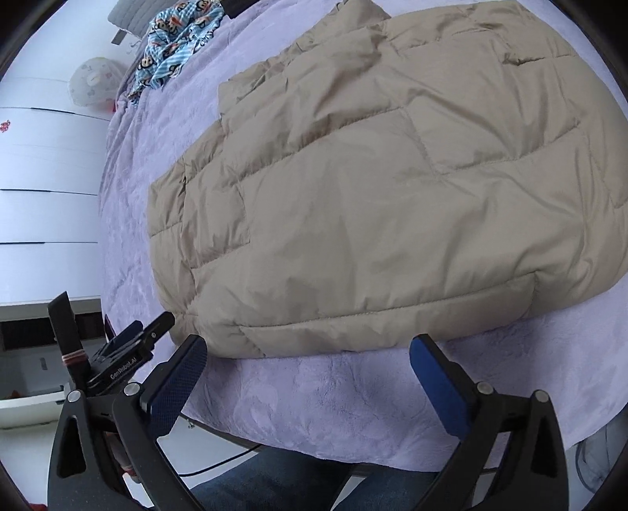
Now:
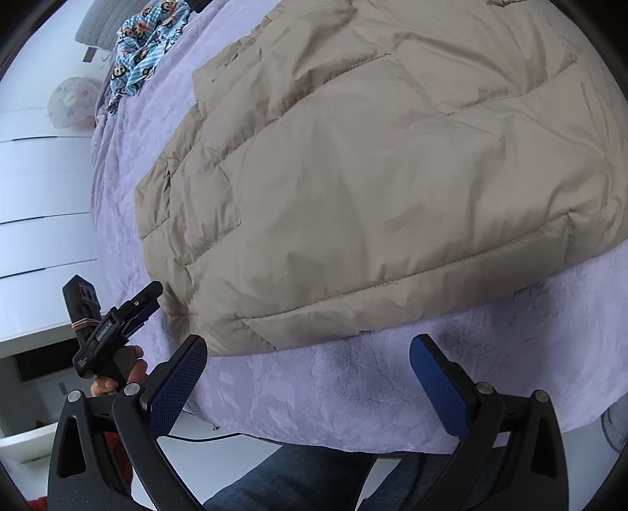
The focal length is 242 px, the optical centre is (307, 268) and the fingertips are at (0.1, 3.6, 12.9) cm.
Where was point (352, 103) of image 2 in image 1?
[361, 152]
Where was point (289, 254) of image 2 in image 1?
[290, 277]
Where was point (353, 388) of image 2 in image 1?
[330, 399]
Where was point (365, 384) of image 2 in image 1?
[341, 396]
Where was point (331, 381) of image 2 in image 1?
[311, 390]
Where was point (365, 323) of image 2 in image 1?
[346, 344]
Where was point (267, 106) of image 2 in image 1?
[286, 139]
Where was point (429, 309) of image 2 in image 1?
[402, 339]
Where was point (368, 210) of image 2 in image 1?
[360, 251]
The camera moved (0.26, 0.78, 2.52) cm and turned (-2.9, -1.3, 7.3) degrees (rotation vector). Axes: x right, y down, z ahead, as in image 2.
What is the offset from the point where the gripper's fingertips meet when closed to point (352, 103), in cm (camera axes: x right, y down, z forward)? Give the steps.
Match in image 1: (361, 152)
Lens distortion: too large to triangulate
Depth by eye ≈ 11.3 cm
Right of the camera ≈ 2.6 cm
Down from the camera ≈ -9.5 cm
Offset = (right, down, depth) - fingertips = (2.6, -9.5, 11.3) - (0.1, 3.6, 12.9) = (2.5, -13.1, -1.6) cm
Is that point where the fingertips would close? no
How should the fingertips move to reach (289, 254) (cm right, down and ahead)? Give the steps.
Match in image 1: (290, 277)
Lens distortion: small
Without the rotation = (290, 277) rotated by (2.9, 1.3, -7.3) degrees = (296, 267)
Disparity in y = 267 - 254 = 13 px
Pixels from centre = 267 - 268 = -1 px
Depth = (focal length * move down - pixels from centre * move ahead) / disparity = (242 * 0.78 - (-1) * 2.52) / 13 = (188.76 - (-2.52)) / 13 = 191.28 / 13 = 14.7 cm
Right of the camera = (x - centre x) * depth / focal length = (289 - 307) * 14.7 / 242 = -1.1 cm
Down from the camera = (y - centre y) * depth / focal length = (254 - 268) * 14.7 / 242 = -0.9 cm
Offset = (right, down, depth) - fingertips = (-1.1, -0.9, 14.7) - (0.1, 3.6, 12.9) = (-1.2, -4.5, 1.8) cm
Is that point where the fingertips would close? no
